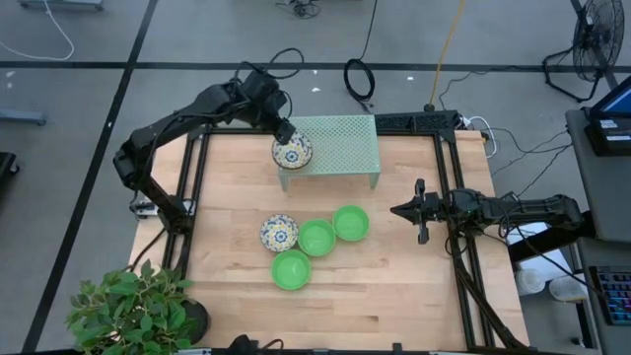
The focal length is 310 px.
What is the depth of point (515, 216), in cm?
85.0
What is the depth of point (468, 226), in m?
0.899
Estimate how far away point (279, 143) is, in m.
0.806
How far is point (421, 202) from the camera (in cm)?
87.5
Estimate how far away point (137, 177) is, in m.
0.678
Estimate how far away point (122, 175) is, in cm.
67.8
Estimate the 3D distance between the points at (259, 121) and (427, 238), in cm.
52.7
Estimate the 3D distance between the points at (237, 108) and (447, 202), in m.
0.604
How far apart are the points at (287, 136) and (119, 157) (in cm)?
38.1
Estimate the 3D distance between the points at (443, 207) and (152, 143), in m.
0.733
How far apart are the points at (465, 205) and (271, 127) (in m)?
0.533
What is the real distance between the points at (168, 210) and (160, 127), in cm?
31.1
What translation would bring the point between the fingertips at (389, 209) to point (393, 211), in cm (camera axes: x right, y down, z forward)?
1.0, 0.5, -0.6
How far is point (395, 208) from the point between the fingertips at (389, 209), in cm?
1.7
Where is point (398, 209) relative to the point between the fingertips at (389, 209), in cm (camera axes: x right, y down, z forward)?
2.2, -0.1, -1.3
